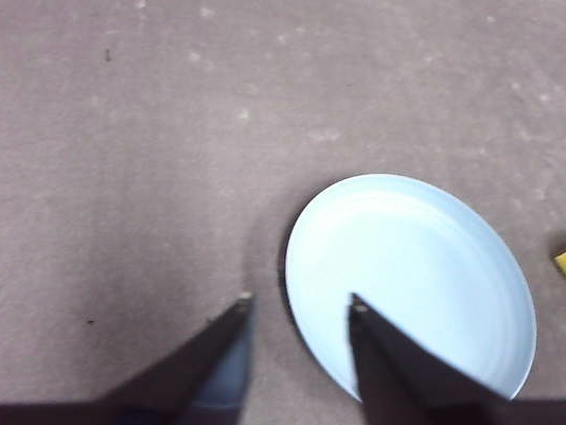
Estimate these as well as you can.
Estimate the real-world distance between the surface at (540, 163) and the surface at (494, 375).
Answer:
roughly 26.5 cm
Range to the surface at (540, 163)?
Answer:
roughly 51.1 cm
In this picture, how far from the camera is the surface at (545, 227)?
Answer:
roughly 46.2 cm
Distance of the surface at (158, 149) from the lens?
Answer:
roughly 39.2 cm
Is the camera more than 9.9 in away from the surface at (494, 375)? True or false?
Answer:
true
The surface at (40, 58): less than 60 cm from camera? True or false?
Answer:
true
